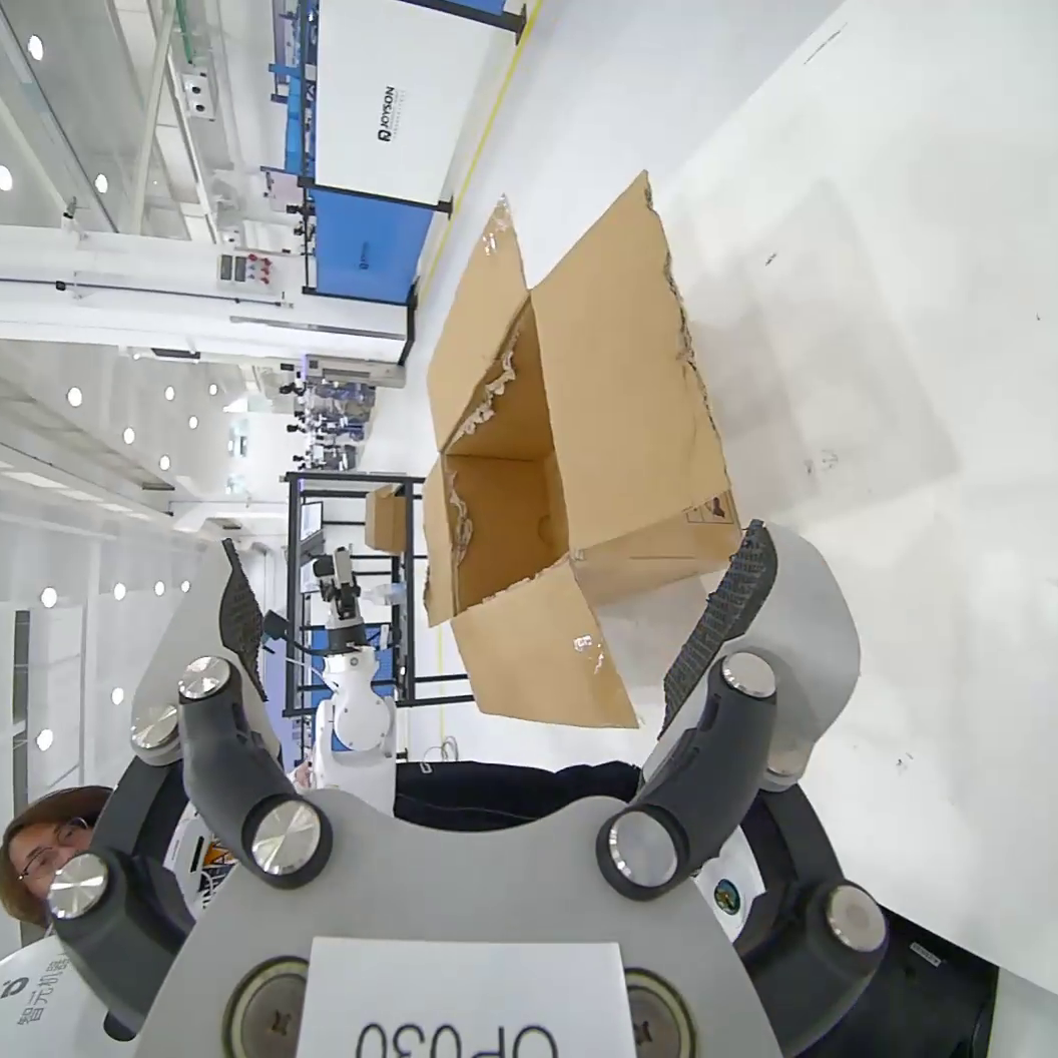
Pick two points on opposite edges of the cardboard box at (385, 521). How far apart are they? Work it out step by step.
True span ~ 22.5 cm
Opposite edges: (384, 551), (387, 485)
Span in the image = sqrt((387 - 384)**2 + (551 - 485)**2) = 66 px
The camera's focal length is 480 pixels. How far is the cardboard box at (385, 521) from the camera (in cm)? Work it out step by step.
Distance from the camera = focal length * true span / span in the image = 480 * 22.5 / 66 = 163.6 cm
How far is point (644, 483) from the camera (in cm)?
28.8
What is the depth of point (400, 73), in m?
2.69
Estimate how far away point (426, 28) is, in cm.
244.3
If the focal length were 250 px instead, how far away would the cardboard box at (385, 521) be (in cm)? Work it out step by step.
Distance from the camera = focal length * true span / span in the image = 250 * 22.5 / 66 = 85.2 cm
